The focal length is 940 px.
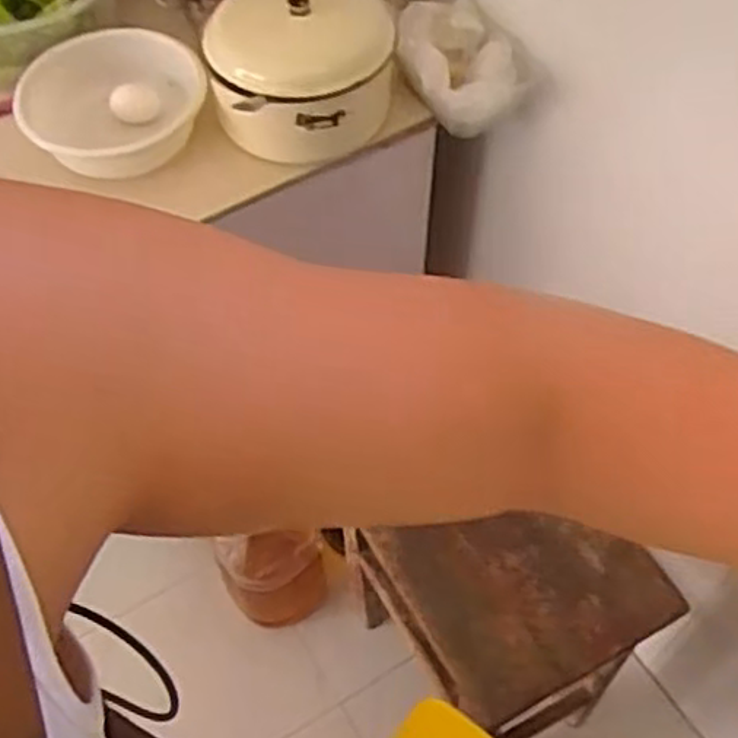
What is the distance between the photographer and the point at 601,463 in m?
0.355

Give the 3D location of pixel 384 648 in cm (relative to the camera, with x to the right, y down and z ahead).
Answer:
(2.3, 42.7, 143.1)

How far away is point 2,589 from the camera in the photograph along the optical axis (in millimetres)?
229

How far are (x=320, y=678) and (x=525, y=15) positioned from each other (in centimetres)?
107.0

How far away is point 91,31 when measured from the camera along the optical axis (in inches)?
39.65

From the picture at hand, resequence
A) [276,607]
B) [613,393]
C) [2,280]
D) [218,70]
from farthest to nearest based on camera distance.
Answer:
[276,607]
[218,70]
[613,393]
[2,280]

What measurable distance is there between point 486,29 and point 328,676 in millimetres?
944

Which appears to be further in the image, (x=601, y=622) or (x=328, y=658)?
(x=328, y=658)

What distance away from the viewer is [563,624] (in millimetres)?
953

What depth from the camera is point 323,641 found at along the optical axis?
1.450 meters

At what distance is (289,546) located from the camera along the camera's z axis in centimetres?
130.1

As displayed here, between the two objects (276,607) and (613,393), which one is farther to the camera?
(276,607)

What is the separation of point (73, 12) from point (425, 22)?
14.71 inches

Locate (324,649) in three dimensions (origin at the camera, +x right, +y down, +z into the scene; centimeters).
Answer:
(-6.9, 43.4, 144.5)

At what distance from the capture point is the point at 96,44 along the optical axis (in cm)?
100.9

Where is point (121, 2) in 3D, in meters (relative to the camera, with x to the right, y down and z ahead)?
(-0.265, -0.393, 1.018)

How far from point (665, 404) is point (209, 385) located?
0.169 metres

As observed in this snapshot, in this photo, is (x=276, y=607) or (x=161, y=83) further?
(x=276, y=607)

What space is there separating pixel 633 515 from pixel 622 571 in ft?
2.111

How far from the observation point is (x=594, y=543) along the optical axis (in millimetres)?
987

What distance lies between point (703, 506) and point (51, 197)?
25.3 centimetres

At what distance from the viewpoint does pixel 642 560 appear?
0.976 m

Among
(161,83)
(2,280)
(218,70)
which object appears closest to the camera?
(2,280)
